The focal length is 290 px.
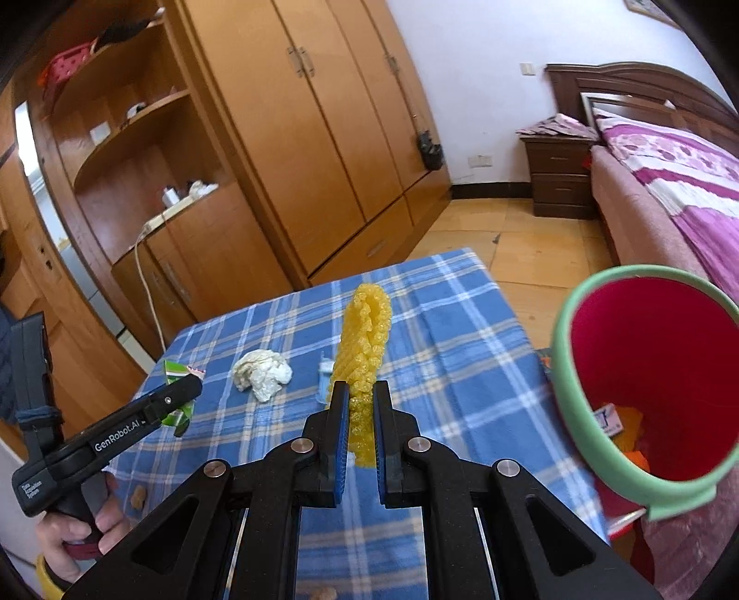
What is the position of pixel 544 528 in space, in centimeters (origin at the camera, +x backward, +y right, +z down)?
(-4.2, 4.2, 4.9)

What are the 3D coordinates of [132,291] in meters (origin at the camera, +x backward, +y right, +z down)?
(-0.805, -0.855, -0.090)

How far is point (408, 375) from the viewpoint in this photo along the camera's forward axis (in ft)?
0.832

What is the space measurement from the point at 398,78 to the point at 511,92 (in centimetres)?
75.7

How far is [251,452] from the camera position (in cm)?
23.6

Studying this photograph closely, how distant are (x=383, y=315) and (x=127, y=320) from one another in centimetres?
121.1

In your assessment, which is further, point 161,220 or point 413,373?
point 161,220

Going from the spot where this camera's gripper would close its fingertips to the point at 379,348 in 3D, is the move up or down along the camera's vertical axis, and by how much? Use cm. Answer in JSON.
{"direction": "up", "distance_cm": 2.3}

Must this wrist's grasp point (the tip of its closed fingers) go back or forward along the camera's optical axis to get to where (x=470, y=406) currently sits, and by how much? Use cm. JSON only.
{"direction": "forward", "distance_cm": 7.6}

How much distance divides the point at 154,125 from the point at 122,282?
589 mm

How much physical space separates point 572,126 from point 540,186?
46.9 cm

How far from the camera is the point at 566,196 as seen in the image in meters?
1.257

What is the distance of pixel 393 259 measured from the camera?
55.15 inches

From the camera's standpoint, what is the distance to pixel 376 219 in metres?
1.236

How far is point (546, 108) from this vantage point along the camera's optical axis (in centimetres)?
117.5

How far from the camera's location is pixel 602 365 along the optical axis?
0.881 feet

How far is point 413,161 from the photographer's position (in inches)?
57.19

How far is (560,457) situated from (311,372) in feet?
0.812

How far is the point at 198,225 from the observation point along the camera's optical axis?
70.5 cm

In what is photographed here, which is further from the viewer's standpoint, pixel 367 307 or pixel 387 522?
pixel 387 522

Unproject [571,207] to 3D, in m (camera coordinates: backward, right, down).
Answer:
(-1.278, 1.240, -0.652)

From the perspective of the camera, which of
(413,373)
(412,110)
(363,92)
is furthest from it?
(412,110)

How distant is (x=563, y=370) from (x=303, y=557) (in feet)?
0.755

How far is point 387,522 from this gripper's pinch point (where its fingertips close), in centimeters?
10.7

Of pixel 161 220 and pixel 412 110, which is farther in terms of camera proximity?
pixel 412 110

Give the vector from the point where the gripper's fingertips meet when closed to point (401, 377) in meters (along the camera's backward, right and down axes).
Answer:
(-0.125, 0.034, 0.019)

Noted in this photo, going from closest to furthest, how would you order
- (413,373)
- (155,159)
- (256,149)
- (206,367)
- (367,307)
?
(367,307) → (413,373) → (206,367) → (256,149) → (155,159)
